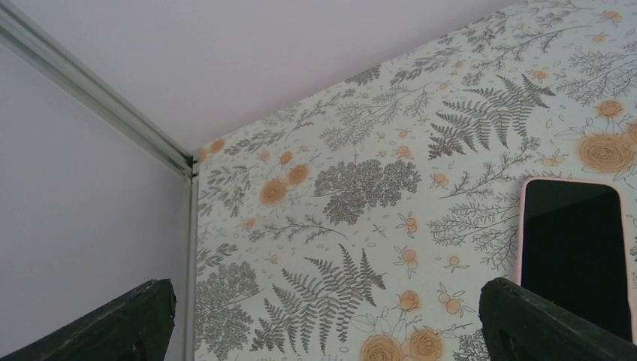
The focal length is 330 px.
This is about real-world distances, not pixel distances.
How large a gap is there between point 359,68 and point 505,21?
0.685 ft

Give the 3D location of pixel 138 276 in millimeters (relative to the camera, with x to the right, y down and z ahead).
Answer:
(-222, 119, 396)

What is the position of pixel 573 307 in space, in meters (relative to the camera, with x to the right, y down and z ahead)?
(0.199, 0.100, 0.252)

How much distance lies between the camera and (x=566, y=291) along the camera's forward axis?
10.17 inches

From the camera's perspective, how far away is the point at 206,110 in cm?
51.1

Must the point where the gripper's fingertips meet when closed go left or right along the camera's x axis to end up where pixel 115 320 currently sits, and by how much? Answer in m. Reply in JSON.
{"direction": "left", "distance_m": 0.046}

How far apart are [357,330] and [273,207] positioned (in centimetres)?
18.5

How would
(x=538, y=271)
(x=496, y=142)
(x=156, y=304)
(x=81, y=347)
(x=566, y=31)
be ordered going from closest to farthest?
(x=81, y=347) < (x=156, y=304) < (x=538, y=271) < (x=496, y=142) < (x=566, y=31)

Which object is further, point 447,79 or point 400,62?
point 400,62

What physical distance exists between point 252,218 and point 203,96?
0.207 meters

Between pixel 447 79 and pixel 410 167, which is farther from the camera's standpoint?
pixel 447 79

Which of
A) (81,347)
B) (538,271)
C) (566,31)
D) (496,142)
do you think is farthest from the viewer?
(566,31)

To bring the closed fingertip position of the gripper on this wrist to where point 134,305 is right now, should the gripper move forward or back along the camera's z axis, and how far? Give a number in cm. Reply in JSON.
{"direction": "back", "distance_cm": 1.8}

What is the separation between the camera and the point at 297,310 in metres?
0.342

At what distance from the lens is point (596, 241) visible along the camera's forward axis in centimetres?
26.8

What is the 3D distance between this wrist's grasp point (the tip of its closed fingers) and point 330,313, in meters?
0.253

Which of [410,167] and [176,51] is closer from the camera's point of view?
[410,167]

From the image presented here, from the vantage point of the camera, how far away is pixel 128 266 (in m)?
0.388

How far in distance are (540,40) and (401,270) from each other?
0.343 m

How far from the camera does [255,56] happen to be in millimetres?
457

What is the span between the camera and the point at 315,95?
510mm

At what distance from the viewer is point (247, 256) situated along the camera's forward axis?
15.73 inches

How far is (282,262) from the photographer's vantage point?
378 mm

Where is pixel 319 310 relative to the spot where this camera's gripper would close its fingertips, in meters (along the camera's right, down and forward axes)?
(-0.002, 0.100, 0.238)

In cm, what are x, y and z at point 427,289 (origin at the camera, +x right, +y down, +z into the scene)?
(10.1, 10.4, 30.7)

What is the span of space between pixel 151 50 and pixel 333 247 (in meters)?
0.343

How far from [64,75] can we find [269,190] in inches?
11.25
